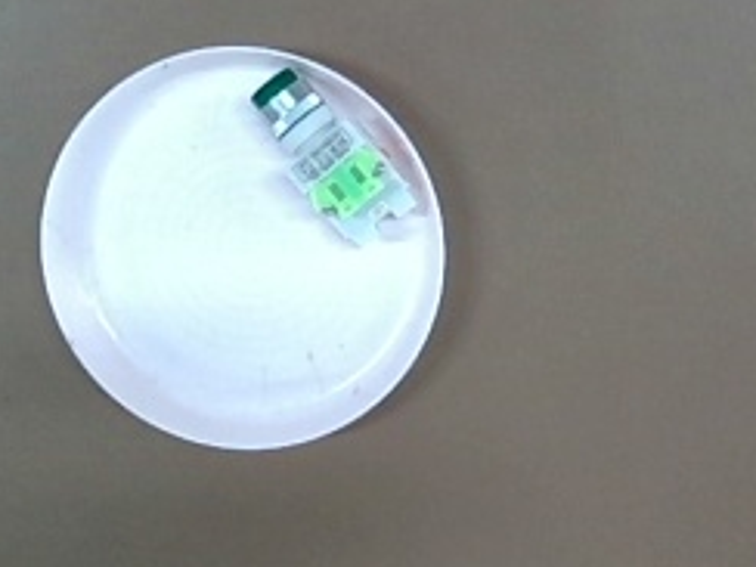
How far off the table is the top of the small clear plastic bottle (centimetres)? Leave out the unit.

3.0

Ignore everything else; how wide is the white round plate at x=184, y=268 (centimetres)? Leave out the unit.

18.5

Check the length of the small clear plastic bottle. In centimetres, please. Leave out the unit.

7.7

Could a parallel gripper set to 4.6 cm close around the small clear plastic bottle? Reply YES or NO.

YES

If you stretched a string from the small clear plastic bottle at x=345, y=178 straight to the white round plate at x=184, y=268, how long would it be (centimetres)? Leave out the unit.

9.7

